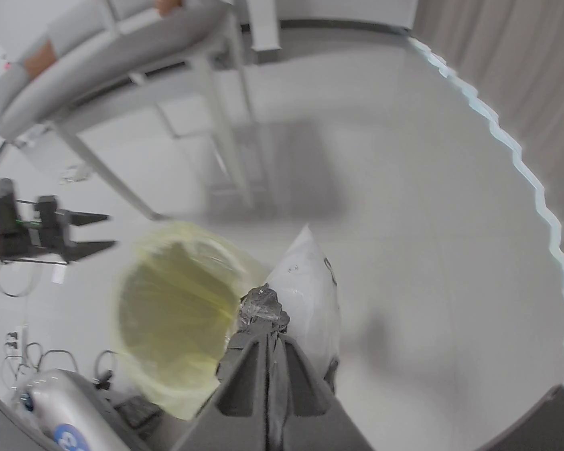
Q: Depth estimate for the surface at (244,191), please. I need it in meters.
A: Depth: 0.502m.
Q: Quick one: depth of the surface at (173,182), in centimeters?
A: It's roughly 65.5cm from the lens.
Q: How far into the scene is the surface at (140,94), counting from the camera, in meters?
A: Maybe 0.994m.
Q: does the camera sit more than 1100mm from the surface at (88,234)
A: No
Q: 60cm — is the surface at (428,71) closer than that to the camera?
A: No
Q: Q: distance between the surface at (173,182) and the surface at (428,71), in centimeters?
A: Looks like 154.7cm.
